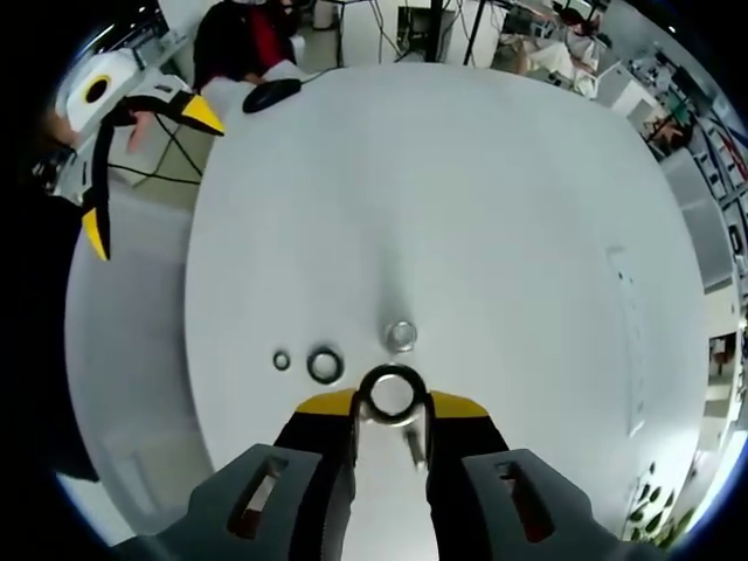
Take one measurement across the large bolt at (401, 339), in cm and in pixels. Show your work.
Real size ≈ 2.1 cm
Endpoints: (401, 320), (401, 352)
Size in pixels = 352 - 320 = 32 px
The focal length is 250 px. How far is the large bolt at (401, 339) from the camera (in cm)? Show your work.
Distance from the camera = focal length * real size / size in pixels = 250 * 2.1 / 32 = 16.4 cm
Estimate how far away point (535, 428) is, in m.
0.195
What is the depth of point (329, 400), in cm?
9.0
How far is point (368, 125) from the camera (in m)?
0.287
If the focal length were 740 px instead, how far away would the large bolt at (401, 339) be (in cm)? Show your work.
Distance from the camera = focal length * real size / size in pixels = 740 * 2.1 / 32 = 48.6 cm
